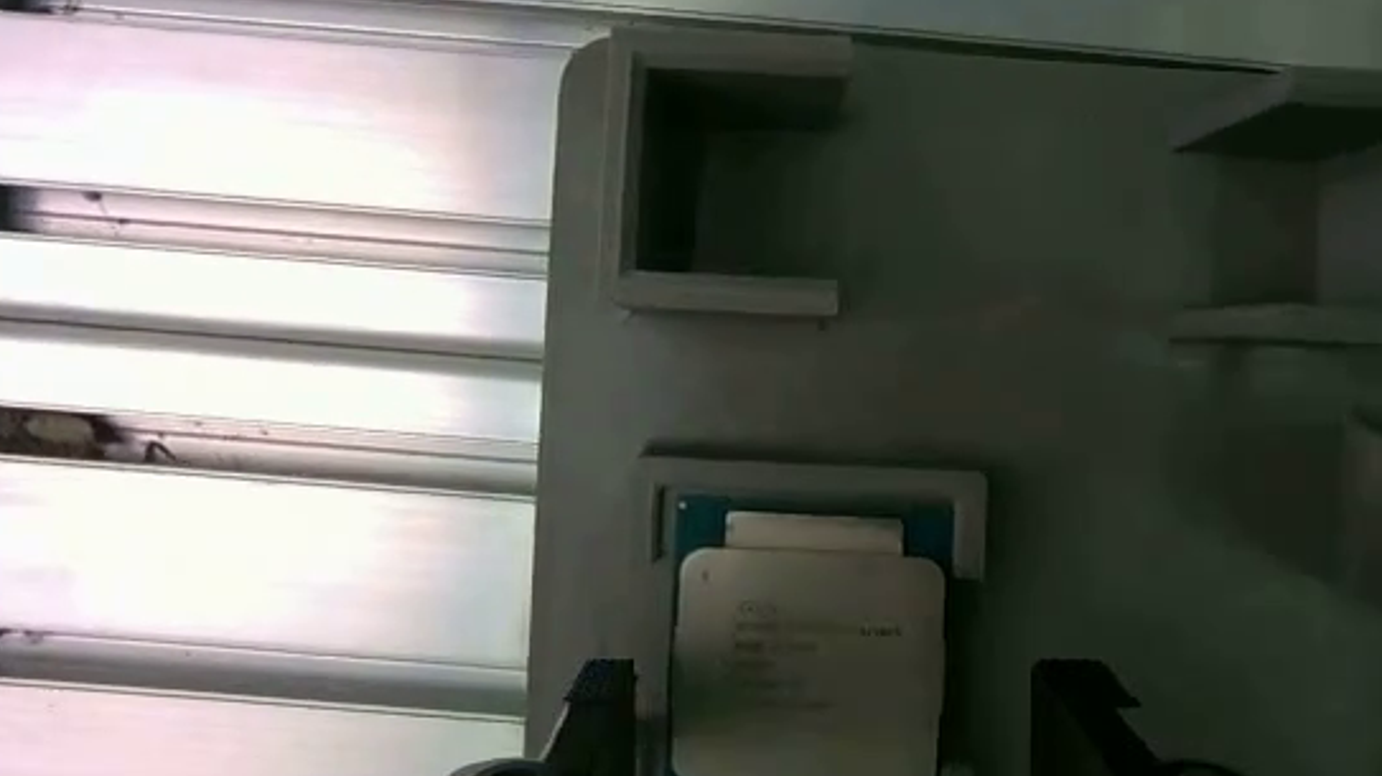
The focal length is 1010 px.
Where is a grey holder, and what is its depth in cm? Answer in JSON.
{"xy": [1362, 187], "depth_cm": 16.3}
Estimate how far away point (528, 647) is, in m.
0.175
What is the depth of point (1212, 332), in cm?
16.3
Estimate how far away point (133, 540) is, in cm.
18.0
